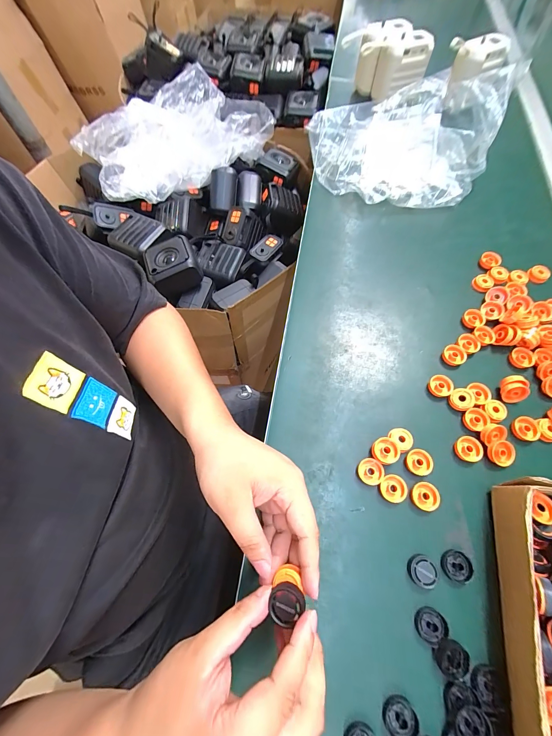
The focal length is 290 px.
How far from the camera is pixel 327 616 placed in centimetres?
25.7

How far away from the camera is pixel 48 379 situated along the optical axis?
0.216 meters

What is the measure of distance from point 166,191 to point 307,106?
0.426 meters

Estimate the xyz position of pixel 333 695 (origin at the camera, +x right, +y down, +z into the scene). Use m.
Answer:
(0.047, 0.265, 0.236)

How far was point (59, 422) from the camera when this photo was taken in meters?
0.226

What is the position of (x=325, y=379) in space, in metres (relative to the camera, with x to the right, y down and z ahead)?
(0.060, 0.014, 0.352)

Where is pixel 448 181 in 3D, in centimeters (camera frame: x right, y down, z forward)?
(26.5, -28.7, 44.9)

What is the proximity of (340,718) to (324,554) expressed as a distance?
110 mm

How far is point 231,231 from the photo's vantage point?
609 millimetres

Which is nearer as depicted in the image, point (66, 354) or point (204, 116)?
point (66, 354)

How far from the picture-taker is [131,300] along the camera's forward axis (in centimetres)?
32.0

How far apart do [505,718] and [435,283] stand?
1.416 ft

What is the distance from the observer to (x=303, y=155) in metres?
0.711

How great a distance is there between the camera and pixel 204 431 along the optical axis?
0.251 meters

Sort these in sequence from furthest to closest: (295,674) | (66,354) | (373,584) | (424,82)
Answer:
(424,82) > (373,584) > (66,354) > (295,674)

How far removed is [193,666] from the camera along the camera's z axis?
183 mm

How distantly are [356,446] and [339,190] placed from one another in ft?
1.349

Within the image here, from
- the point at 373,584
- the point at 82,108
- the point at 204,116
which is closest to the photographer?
the point at 373,584

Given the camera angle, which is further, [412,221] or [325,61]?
[325,61]

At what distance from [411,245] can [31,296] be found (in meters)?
0.465

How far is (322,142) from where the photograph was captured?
21.07 inches

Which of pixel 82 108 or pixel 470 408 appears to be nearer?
pixel 470 408

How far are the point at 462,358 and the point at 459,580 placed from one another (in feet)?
0.750
